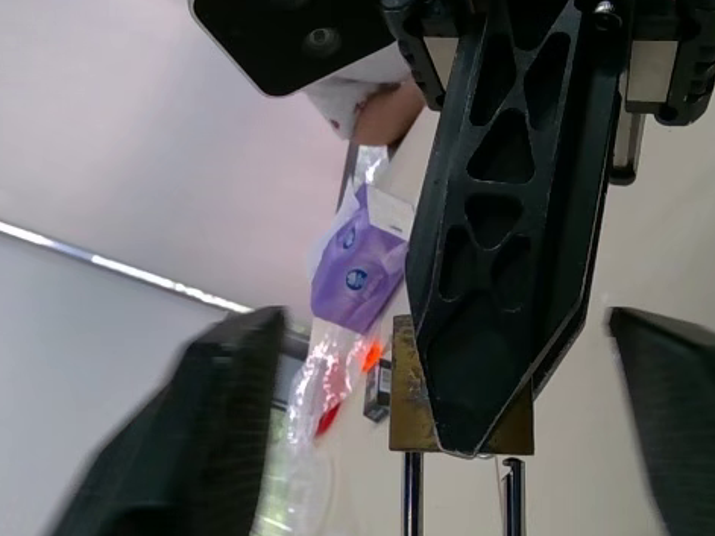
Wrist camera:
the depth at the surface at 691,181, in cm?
roughly 26.1 cm

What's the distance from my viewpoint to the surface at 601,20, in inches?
roughly 3.7 in

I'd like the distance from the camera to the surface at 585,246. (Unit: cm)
roughly 8.8 cm

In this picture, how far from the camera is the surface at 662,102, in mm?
roughly 118 mm

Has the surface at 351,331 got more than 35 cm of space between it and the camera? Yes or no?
yes

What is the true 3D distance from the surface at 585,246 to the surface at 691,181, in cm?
roughly 21.2 cm

